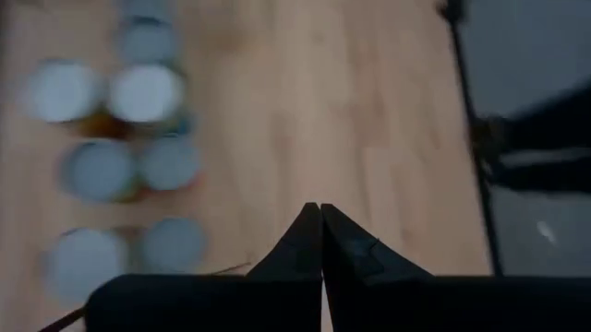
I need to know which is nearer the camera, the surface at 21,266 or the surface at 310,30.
the surface at 21,266
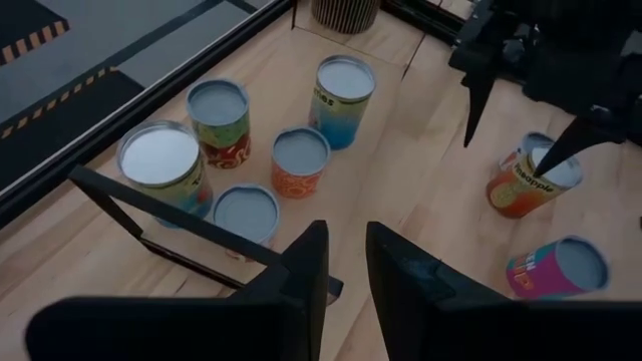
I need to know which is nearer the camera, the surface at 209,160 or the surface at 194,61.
the surface at 209,160
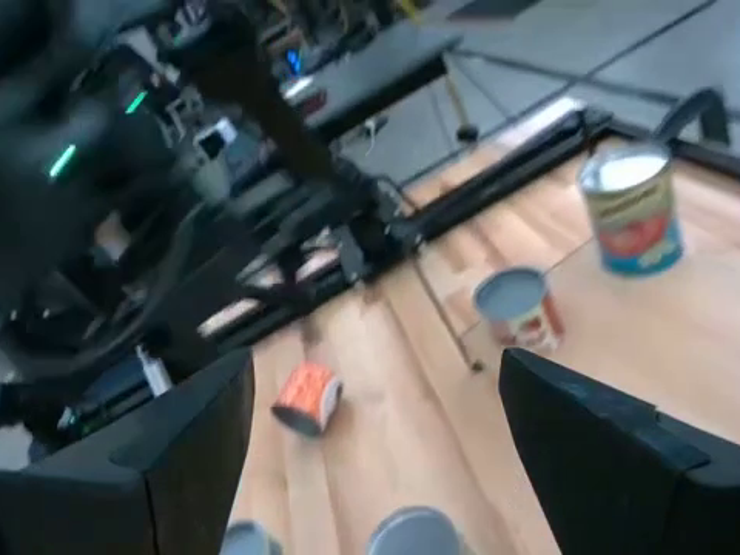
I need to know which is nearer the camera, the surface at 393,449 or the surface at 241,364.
the surface at 241,364
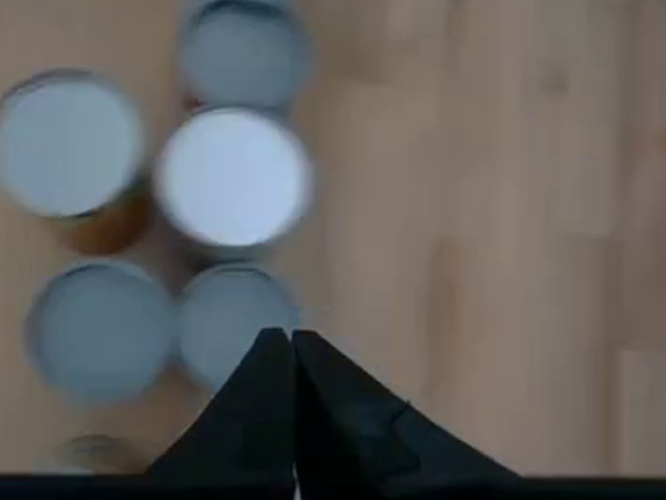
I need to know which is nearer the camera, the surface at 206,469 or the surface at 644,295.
the surface at 206,469
